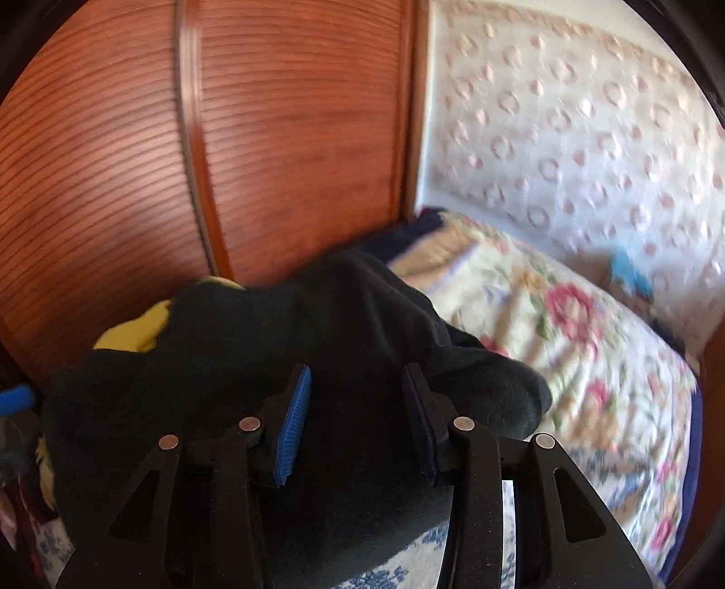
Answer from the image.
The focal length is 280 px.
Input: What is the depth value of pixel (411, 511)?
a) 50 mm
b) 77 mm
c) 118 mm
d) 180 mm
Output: b
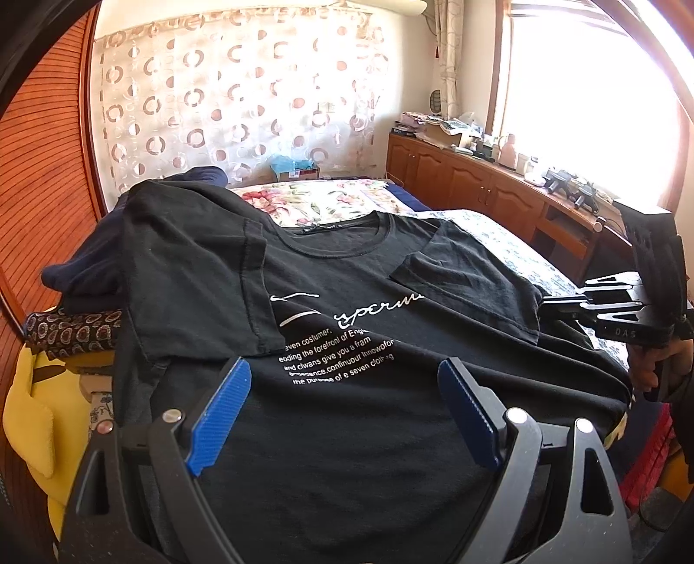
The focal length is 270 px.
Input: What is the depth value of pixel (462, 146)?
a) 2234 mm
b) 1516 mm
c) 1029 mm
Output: b
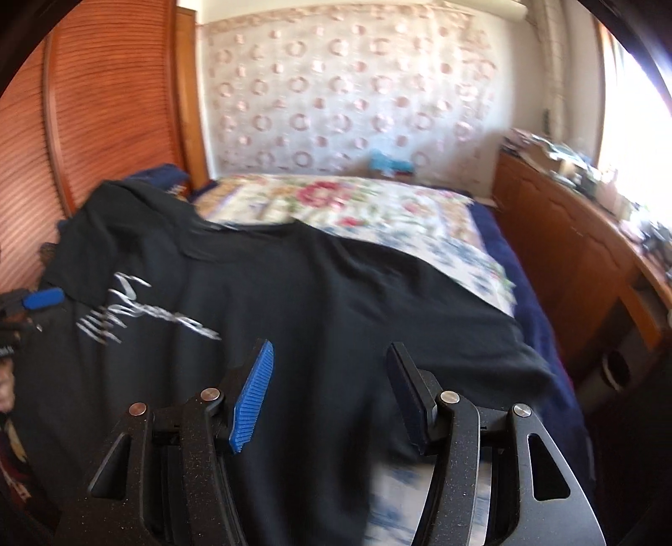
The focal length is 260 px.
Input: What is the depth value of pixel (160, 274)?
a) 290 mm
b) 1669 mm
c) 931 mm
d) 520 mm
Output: a
